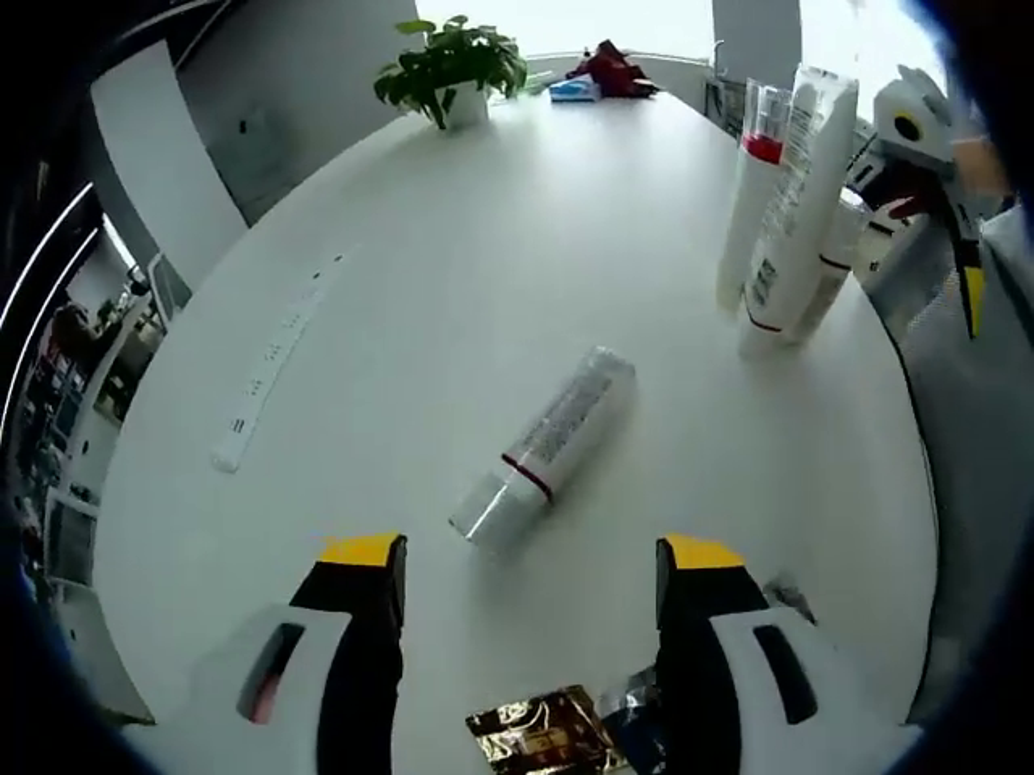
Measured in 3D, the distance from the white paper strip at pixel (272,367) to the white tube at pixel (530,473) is 28.4 cm.
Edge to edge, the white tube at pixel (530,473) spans 2.8 cm.
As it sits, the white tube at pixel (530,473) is 2.9 cm tall.
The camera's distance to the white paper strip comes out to 27.0 cm.
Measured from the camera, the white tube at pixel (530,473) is 15.0 cm away.
